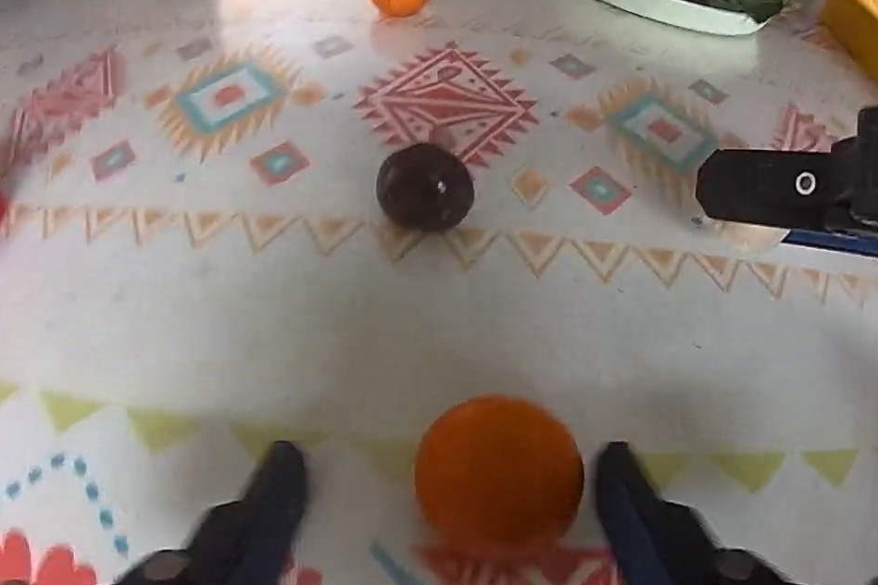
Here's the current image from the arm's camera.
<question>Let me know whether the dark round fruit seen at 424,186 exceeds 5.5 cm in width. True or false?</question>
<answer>False.</answer>
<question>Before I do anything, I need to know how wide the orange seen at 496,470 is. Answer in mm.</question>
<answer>~33 mm.</answer>
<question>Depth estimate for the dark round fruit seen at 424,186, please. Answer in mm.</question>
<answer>~158 mm.</answer>
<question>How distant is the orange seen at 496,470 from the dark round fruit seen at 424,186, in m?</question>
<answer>~0.086 m.</answer>
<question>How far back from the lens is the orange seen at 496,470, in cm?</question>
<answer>~10.4 cm.</answer>
